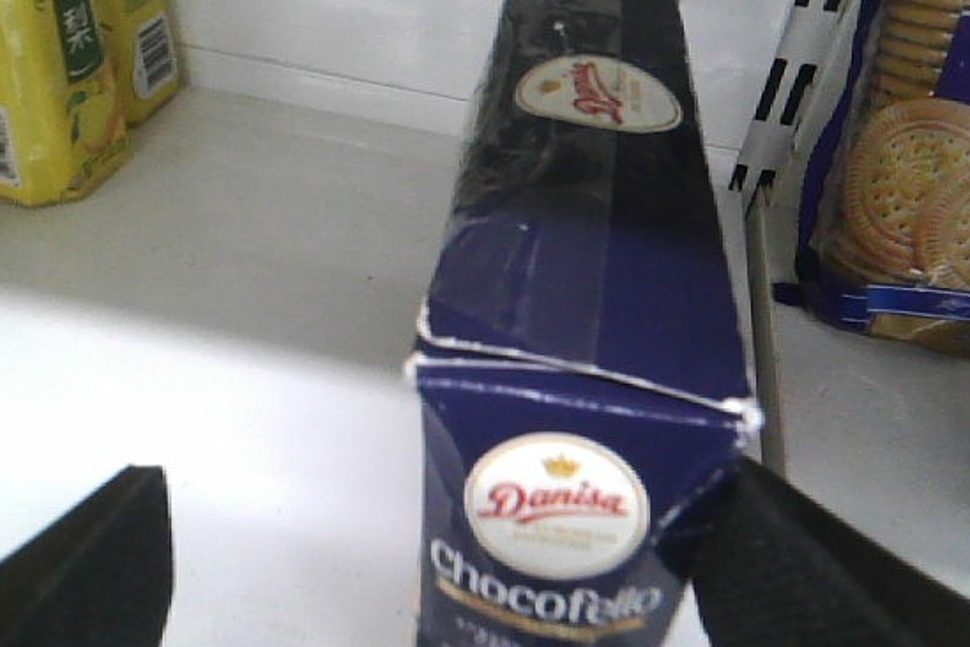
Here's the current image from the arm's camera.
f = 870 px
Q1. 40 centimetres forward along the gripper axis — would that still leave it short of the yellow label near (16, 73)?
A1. No.

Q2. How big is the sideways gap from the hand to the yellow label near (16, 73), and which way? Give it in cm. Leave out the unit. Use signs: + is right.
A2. -14.3

